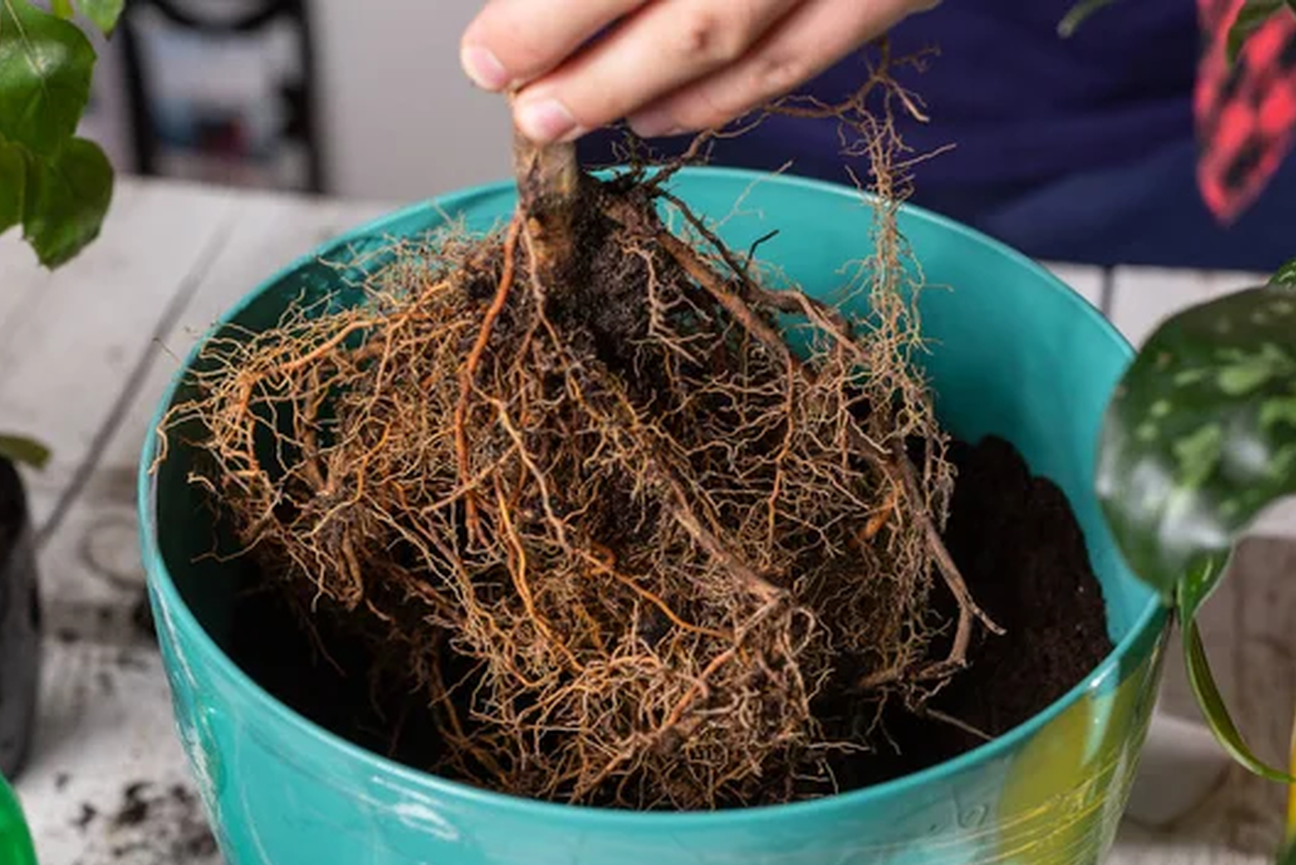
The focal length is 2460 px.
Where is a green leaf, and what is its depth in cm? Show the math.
Position in the image: (1204, 672)
Edges: (1186, 574), (1253, 773)
Apparent size = √((1253 − 1186)² + (773 − 574)²) = 210 px
True size ≈ 5.0 cm
Distance = focal length × true size ÷ apparent size = 2460 × 5.0 ÷ 210 = 58.6 cm
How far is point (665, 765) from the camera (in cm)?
63.9
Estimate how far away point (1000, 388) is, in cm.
73.9
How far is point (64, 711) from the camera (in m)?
0.863
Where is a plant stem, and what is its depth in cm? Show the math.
Position in the image: (550, 204)
Edges: (545, 145), (554, 287)
Apparent size = √((554 − 545)² + (287 − 145)²) = 142 px
True size ≈ 3.6 cm
Distance = focal length × true size ÷ apparent size = 2460 × 3.6 ÷ 142 = 62.4 cm
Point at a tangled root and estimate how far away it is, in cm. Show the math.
Position in the image: (603, 498)
Edges: (207, 366), (986, 623)
Apparent size = √((986 − 207)² + (623 − 366)²) = 820 px
True size ≈ 21.6 cm
Distance = focal length × true size ÷ apparent size = 2460 × 21.6 ÷ 820 = 64.8 cm
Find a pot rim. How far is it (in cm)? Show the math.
Position in the image: (601, 814)
Edges: (145, 550), (1160, 601)
Apparent size = √((1160 − 145)² + (601 − 550)²) = 1016 px
True size ≈ 24.6 cm
Distance = focal length × true size ÷ apparent size = 2460 × 24.6 ÷ 1016 = 59.6 cm
